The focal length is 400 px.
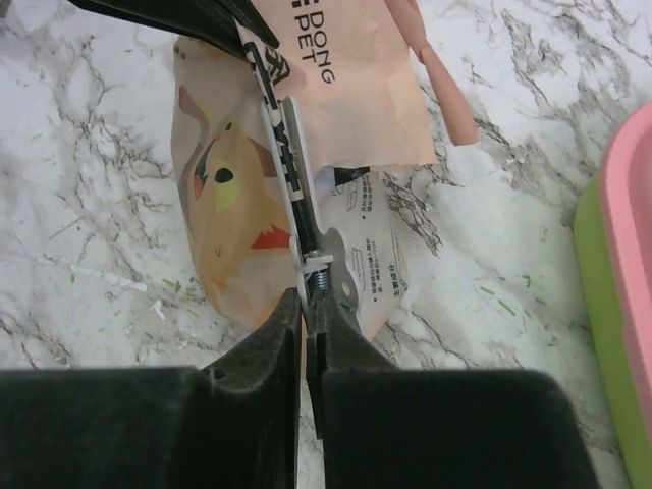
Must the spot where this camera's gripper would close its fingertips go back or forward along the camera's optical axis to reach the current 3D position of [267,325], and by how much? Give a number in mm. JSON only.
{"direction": "back", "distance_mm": 43}

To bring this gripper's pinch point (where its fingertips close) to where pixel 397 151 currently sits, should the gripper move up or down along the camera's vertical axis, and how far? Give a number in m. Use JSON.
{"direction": "up", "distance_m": 0.063}

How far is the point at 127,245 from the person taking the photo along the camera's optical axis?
0.30 m

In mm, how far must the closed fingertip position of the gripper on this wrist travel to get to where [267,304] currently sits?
46

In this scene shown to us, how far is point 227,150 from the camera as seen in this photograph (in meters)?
0.19

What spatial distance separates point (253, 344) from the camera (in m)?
0.09

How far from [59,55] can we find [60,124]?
0.06 m

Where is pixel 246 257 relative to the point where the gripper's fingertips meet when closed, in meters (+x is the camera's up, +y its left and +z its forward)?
(0.013, 0.032, 0.040)

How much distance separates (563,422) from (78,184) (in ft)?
1.18

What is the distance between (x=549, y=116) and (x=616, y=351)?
18.6 cm

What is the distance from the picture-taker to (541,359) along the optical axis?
0.28 metres

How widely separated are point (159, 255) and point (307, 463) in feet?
0.60

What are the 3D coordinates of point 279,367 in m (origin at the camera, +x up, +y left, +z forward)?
(-0.024, 0.010, 0.081)

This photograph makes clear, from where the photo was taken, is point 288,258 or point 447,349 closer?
point 288,258

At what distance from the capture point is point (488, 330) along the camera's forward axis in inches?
11.33

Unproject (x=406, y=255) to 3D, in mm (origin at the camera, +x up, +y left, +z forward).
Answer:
(-7, -59, 299)

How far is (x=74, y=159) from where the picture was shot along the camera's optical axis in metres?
0.32

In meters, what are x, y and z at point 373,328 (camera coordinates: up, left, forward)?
(-0.042, -0.023, 0.207)

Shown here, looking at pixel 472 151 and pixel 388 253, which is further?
pixel 472 151

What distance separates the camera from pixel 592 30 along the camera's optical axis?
1.091 ft

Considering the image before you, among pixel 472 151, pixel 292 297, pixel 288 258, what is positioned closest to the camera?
pixel 292 297

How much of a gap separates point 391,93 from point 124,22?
28.1 centimetres

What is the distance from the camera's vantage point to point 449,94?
21.1cm

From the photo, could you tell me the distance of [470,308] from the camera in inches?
11.45

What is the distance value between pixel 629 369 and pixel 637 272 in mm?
57

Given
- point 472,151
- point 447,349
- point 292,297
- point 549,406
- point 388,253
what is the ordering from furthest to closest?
1. point 472,151
2. point 447,349
3. point 388,253
4. point 292,297
5. point 549,406

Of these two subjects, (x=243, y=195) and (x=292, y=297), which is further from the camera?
(x=243, y=195)
